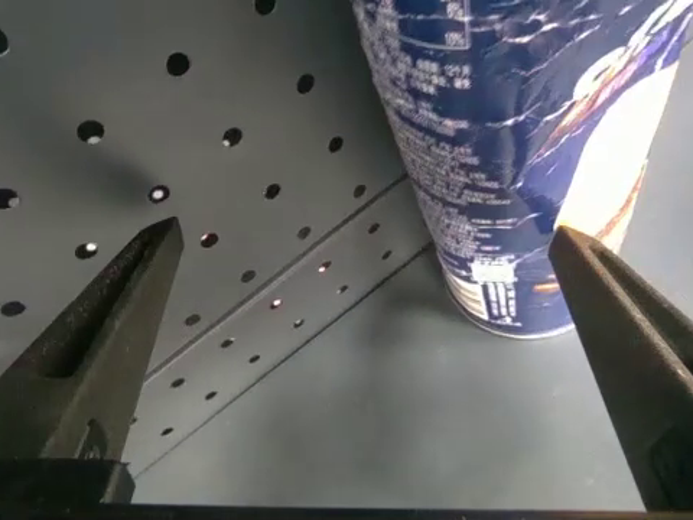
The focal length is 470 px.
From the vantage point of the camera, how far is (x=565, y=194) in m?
0.127

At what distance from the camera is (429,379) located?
0.638 ft

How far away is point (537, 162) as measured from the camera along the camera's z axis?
0.381 ft

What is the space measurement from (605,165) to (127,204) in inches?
4.92

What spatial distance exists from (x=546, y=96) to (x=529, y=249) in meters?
0.055

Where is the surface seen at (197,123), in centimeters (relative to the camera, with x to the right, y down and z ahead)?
(-3.8, -3.5, 11.8)

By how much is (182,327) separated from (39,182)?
74mm

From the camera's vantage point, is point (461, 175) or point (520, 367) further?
point (520, 367)

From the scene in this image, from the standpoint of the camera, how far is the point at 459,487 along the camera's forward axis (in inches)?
6.76

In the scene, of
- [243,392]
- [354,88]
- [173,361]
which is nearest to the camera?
[354,88]

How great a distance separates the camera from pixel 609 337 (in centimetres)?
10.1

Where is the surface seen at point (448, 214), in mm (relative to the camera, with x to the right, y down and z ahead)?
(30, -13, 141)

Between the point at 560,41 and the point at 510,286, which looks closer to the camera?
the point at 560,41

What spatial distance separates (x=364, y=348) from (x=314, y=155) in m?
0.096

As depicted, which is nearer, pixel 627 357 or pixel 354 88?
pixel 627 357

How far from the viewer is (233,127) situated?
126 mm

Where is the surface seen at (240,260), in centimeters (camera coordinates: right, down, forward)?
(-3.6, 0.0, 16.0)

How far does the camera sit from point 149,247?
0.109m

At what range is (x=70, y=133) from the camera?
102 mm

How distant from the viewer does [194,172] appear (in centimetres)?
12.8

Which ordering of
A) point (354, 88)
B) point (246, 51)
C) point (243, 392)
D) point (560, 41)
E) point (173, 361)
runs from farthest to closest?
point (243, 392), point (173, 361), point (354, 88), point (246, 51), point (560, 41)

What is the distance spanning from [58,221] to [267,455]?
13.0 centimetres

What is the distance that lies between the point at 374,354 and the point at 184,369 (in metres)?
0.080
